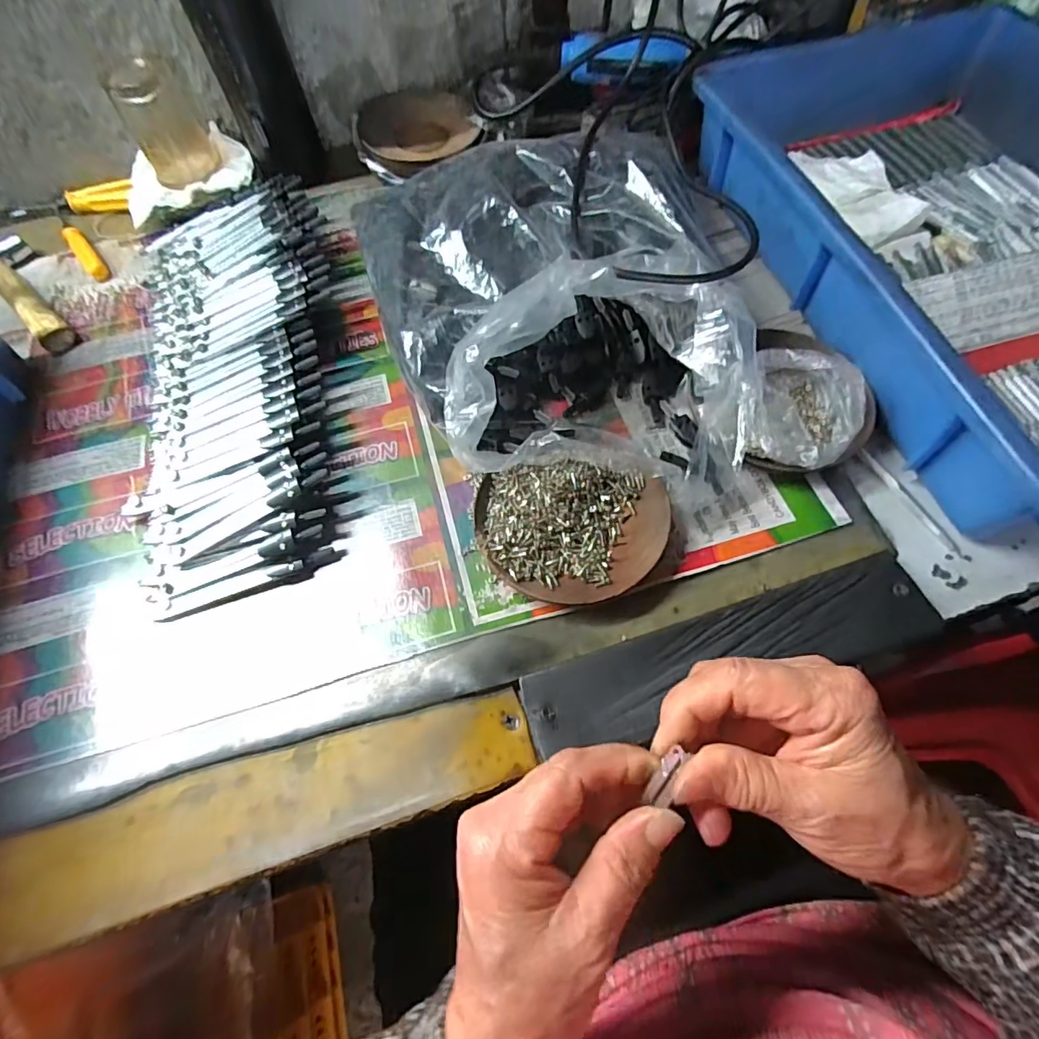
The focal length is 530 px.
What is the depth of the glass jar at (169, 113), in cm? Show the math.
Endpoints: (128, 58), (199, 182)
Real span ≈ 12.4 cm
Span in the image = √((199 − 128)² + (182 − 58)²) = 143 px
Distance = focal length × real span / span in the image = 530 × 12.4 / 143 = 46.0 cm
